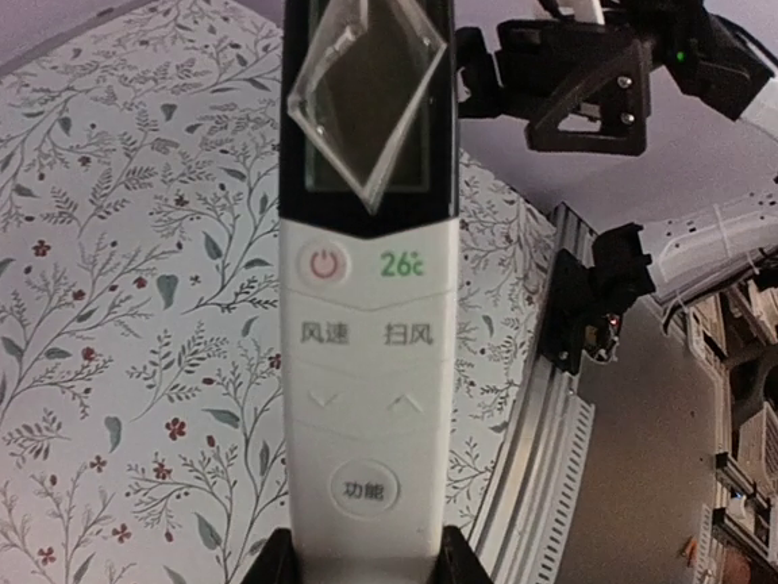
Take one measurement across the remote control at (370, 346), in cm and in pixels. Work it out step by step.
True size ≈ 2.7 cm
Edges: (282, 346), (453, 346)
Apparent size = 453 - 282 = 171 px
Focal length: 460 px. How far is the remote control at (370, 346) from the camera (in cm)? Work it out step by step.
Distance = focal length × true size / apparent size = 460 × 2.7 / 171 = 7.3 cm
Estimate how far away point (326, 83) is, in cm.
6.5
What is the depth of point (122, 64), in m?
0.455
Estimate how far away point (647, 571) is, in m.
0.467
